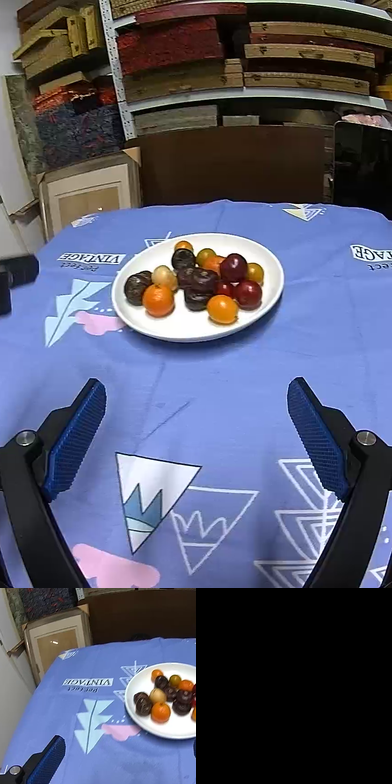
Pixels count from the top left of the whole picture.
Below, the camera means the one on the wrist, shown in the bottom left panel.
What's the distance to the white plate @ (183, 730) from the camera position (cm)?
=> 29.5 cm
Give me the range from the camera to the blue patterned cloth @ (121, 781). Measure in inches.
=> 10.3 in
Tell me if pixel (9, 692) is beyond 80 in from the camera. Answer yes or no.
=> no
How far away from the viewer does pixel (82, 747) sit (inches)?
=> 13.4 in
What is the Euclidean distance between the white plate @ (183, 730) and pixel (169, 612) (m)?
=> 0.980 m
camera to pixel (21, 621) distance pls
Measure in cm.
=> 131.2 cm
